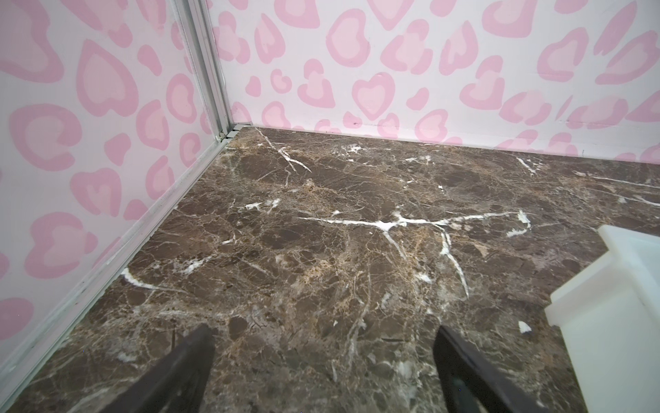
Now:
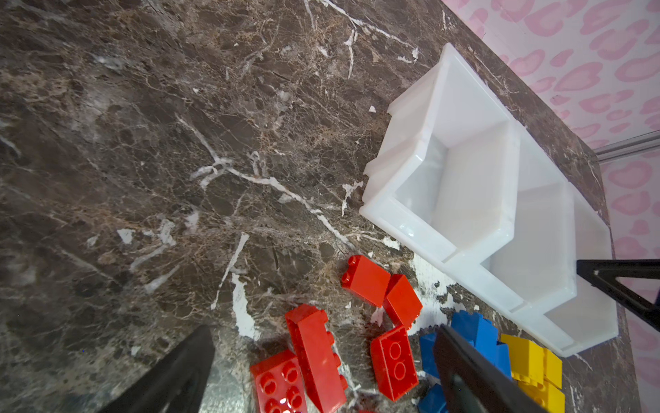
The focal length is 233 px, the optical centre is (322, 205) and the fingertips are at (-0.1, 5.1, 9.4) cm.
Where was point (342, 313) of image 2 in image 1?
out of view
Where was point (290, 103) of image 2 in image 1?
[416, 378]
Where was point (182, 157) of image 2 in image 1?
out of view
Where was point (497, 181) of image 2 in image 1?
out of view
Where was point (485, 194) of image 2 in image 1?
out of view
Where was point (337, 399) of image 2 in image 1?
out of view
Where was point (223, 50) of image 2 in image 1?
[324, 339]
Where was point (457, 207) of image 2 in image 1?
out of view
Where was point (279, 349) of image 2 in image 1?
out of view
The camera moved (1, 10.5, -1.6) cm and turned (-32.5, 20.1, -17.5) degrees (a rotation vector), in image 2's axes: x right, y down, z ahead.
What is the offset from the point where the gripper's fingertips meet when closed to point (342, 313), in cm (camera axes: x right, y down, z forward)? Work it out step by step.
Match in image 1: out of view, so can't triangulate
Depth ≈ 21.4 cm
Right of the camera ≈ 1.9 cm
Down from the camera ≈ 9.3 cm
Offset = (right, down, depth) − fingertips = (1.9, 9.3, 21.4) − (-0.1, 5.1, 9.4) = (2.0, 4.2, 12.0) cm
Is that point where the fingertips would close? no
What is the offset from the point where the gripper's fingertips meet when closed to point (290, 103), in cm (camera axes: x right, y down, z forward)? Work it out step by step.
Match in image 1: (416, 378)
Lens distortion: small, but non-square pixels can throw off triangulation
Depth ≈ 23.1 cm
Right of the camera ≈ -3.1 cm
Down from the camera ≈ -9.5 cm
Offset = (right, down, depth) − fingertips = (-3.1, -9.5, 23.1) − (-0.1, 5.1, 9.4) = (-3.0, -14.6, 13.7) cm
Is that point where the fingertips would close? no
